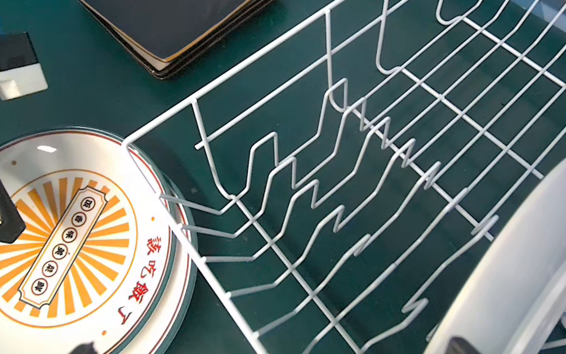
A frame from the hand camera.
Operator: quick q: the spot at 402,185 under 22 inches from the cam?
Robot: Yes
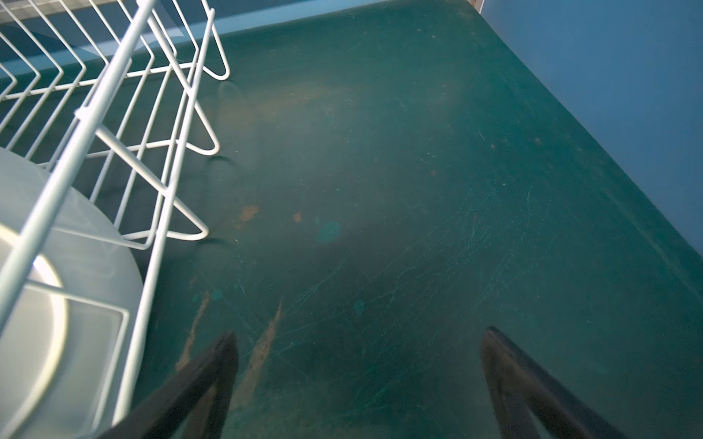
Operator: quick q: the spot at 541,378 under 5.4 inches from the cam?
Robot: Yes
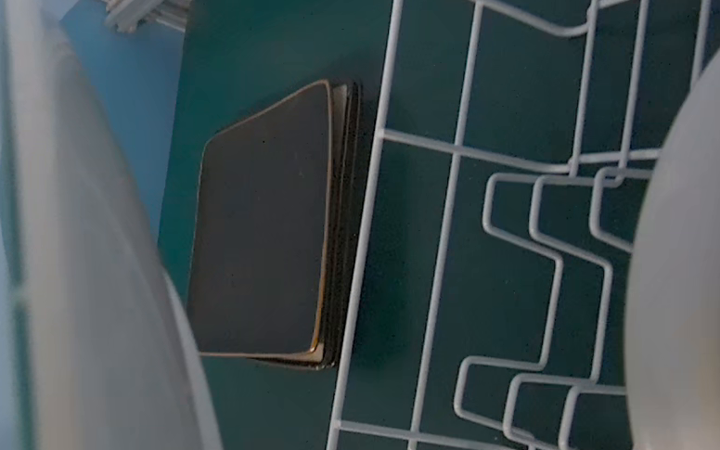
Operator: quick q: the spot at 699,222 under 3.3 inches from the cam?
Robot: No
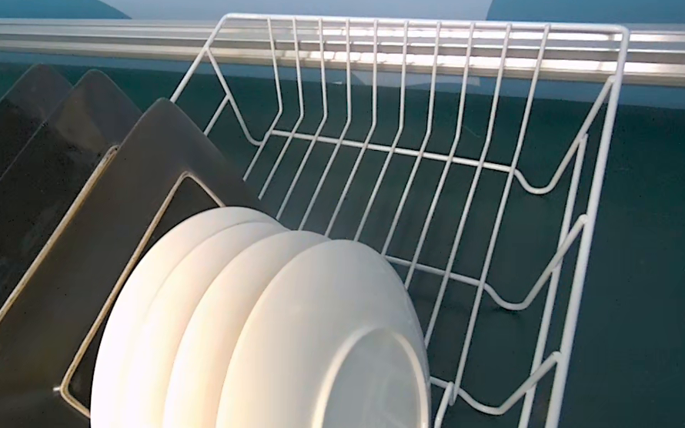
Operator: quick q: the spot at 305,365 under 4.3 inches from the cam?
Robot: No
